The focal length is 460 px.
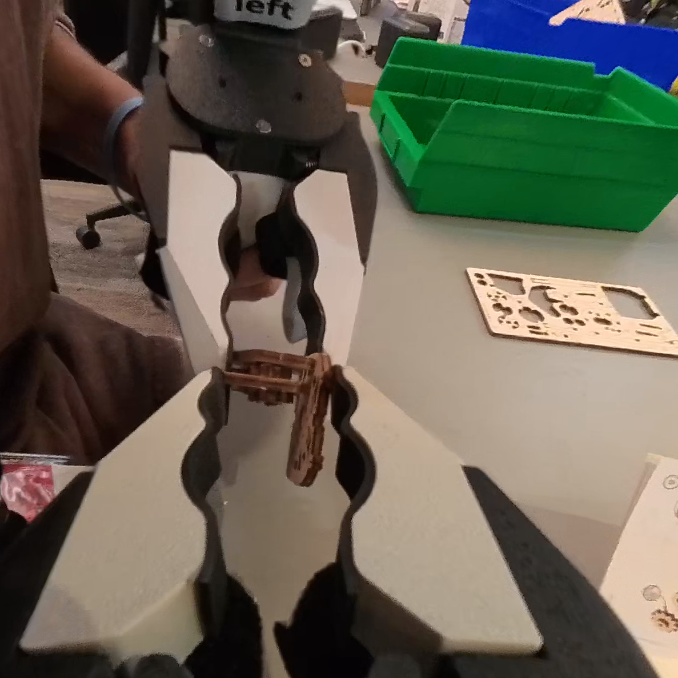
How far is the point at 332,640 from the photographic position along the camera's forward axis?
0.179 meters

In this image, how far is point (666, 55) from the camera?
86.3cm

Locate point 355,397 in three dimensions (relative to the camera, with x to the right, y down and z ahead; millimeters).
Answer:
(3, 17, 118)

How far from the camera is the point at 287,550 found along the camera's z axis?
20.7 cm

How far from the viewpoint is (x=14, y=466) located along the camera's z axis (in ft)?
0.694

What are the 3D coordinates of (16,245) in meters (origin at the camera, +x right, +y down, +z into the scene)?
(-0.157, -0.043, 0.215)

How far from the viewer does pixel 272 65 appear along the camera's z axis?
208mm

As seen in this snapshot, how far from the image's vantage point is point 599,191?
20.87 inches

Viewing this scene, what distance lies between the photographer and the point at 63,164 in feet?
1.205

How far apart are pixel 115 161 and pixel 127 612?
283 millimetres

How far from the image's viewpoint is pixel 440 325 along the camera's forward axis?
0.376m

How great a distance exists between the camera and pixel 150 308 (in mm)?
1307

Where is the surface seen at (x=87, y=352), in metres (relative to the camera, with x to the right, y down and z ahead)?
(-0.188, 0.013, 0.322)
